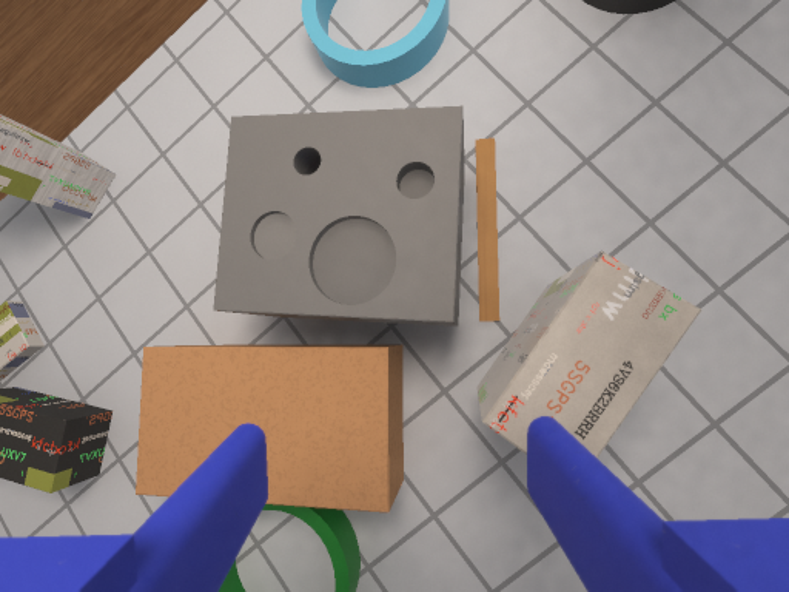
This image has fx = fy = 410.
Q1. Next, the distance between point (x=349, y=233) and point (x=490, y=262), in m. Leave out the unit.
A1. 0.10

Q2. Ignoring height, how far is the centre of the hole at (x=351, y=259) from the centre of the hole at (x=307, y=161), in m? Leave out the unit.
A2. 0.05

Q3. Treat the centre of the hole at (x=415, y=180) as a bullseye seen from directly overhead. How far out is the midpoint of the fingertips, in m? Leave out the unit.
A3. 0.10

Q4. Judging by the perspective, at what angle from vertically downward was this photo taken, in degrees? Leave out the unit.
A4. 12

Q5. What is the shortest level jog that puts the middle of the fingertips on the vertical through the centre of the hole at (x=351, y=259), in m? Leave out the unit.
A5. 0.07

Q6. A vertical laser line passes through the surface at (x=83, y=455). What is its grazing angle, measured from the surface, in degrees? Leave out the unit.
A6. 0

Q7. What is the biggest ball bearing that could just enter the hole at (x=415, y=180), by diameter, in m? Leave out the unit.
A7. 0.02

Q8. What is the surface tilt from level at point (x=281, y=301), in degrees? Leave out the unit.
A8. 0

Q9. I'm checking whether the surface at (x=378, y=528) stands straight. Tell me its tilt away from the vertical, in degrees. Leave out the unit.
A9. 90

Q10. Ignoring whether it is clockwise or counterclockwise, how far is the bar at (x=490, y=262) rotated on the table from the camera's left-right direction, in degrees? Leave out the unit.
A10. 90

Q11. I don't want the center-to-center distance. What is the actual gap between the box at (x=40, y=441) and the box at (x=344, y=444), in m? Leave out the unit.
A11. 0.06

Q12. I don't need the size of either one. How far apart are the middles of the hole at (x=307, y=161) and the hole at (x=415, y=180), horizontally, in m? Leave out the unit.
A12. 0.05

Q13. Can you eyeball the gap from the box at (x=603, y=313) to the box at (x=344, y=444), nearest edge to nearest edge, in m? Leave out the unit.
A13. 0.05

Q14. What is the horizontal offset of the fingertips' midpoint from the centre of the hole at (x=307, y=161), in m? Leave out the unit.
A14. 0.13

